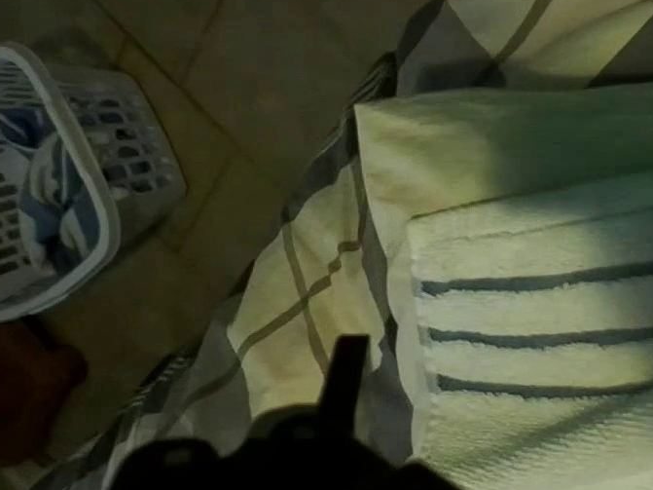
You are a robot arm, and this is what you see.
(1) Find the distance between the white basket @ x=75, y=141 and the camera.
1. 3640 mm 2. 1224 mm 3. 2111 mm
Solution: 2
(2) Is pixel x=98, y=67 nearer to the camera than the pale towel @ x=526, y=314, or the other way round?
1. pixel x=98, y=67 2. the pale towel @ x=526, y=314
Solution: 2
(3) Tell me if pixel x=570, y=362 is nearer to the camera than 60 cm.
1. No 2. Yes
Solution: 2
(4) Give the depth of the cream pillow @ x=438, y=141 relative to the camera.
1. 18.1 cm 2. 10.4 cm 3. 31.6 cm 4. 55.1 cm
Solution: 3
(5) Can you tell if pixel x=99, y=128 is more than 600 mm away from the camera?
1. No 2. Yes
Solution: 2
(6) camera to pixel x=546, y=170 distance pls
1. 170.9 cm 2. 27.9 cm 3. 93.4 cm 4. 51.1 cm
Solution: 2
